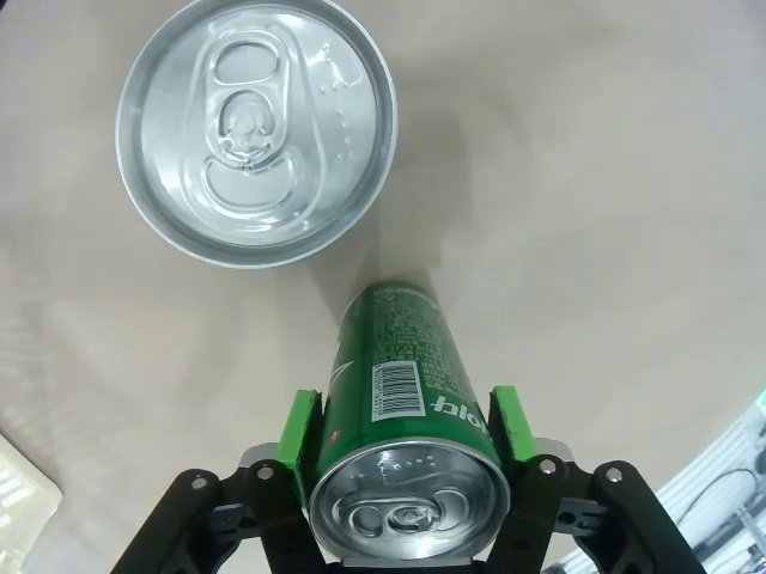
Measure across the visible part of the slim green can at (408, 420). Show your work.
Real span: about 4.4 cm
Endpoints: (324, 420), (484, 420)
Apparent span = 484 - 324 = 160 px
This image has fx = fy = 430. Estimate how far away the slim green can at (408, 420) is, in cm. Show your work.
Depth = focal length * real span / apparent span = 430 * 4.4 / 160 = 11.8 cm
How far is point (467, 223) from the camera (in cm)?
20.6
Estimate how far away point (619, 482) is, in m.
0.09
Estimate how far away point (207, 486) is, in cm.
9.3
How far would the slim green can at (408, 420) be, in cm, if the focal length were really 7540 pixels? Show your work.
Depth = focal length * real span / apparent span = 7540 * 4.4 / 160 = 207.3 cm
